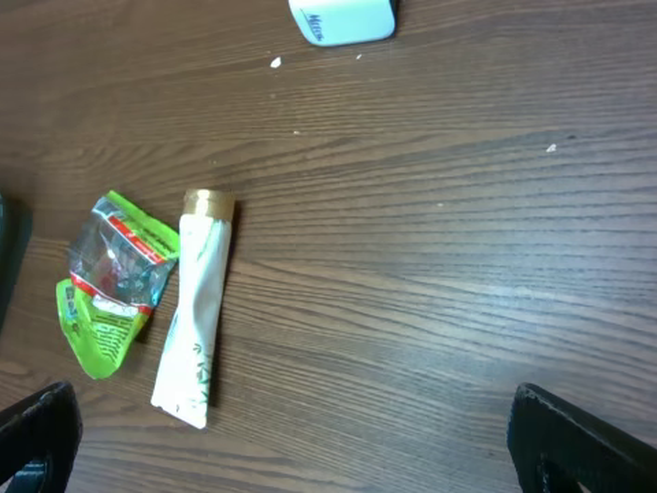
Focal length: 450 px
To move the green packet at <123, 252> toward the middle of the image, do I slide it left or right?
right
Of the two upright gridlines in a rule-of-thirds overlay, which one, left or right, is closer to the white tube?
left
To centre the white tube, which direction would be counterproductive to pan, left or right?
right
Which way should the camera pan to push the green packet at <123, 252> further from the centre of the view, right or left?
right
